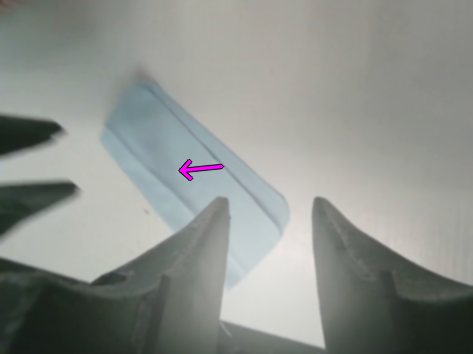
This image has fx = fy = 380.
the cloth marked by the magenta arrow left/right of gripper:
Left.
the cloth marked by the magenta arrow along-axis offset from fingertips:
70 millimeters.
